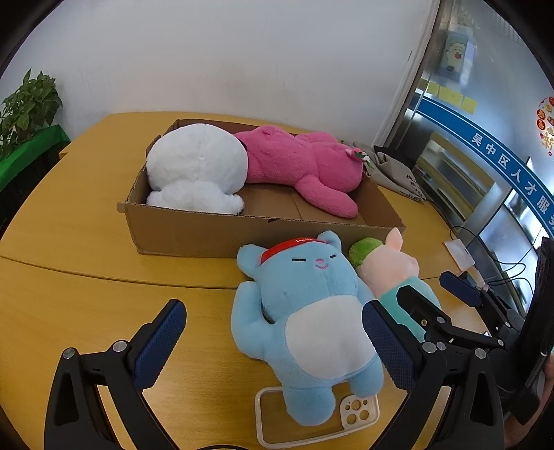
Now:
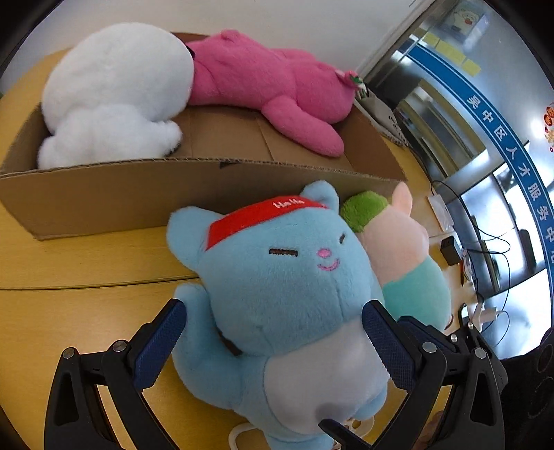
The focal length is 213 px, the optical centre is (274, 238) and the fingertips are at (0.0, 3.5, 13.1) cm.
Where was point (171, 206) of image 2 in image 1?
[239, 244]
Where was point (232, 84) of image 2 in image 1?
[272, 169]
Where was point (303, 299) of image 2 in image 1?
[307, 280]
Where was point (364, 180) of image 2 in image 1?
[367, 229]
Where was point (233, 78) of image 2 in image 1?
[273, 164]
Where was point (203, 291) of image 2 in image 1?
[257, 285]
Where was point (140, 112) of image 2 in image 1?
[220, 188]
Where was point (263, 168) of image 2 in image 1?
[295, 223]
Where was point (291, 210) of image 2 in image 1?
[304, 242]
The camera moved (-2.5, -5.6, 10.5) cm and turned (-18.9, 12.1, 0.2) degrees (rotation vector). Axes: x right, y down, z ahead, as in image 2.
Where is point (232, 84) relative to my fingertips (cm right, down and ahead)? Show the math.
In image 1: (272, 169)
Lens distortion: too large to triangulate
Depth by eye ≈ 21.3 cm
Right of the camera ≈ -5.3 cm
Down from the camera ≈ -19.4 cm
From the fingertips = (right, down, depth) - fingertips = (-5.3, -19.4, 21.3) - (0.0, 3.5, 13.1) = (-5.3, -22.9, 8.2) cm
Between the fingers? no
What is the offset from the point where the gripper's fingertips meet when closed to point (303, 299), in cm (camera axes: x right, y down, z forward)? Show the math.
In image 1: (307, 280)
Lens distortion: small
Corrected for the turn = (307, 280) rotated by (18.9, -12.1, -0.2) degrees = (261, 209)
Disparity in y = 209 - 299 = -90 px
Pixels from centre = 209 - 238 = -29 px
Depth = (focal length × move down - pixels from centre × move ahead) / disparity = (213 × (-5.6) - (-29) × 10.5) / (-90) = (-1192.8 - (-304.5)) / (-90) = -888.3 / (-90) = 9.9 cm
Right of the camera = (x - centre x) × depth / focal length = (303 - 274) × 9.9 / 213 = 1.3 cm
Down from the camera = (y - centre y) × depth / focal length = (299 - 238) × 9.9 / 213 = 2.8 cm
From the fingertips = (right, down, depth) - fingertips = (1.3, 2.8, 9.9) - (0.0, 3.5, 13.1) = (1.3, -0.7, -3.2) cm
Between the fingers? maybe
